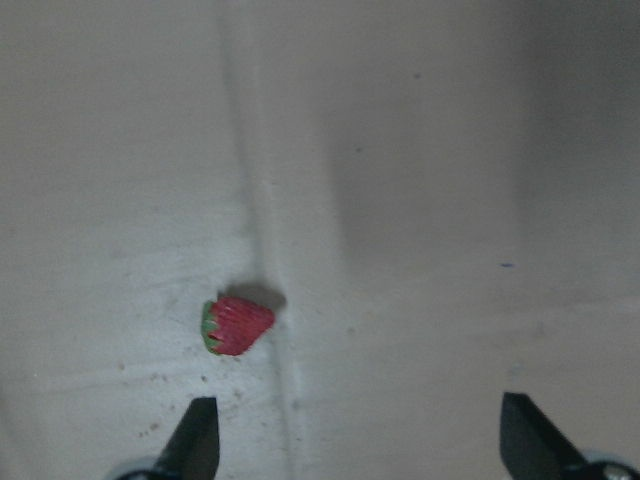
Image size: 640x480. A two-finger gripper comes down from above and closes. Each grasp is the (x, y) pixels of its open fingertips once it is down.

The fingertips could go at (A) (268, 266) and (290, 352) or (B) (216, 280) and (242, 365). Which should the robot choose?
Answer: B

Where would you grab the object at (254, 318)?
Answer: [[238, 277], [243, 366]]

